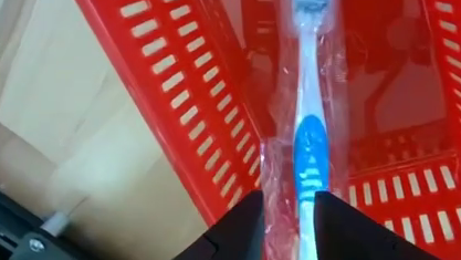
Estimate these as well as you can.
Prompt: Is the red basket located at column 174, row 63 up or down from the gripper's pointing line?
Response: It's up in the gripper's frame.

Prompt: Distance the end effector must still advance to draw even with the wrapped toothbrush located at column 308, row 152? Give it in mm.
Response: 22 mm along the approach axis.

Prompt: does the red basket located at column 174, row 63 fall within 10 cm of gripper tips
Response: Yep.

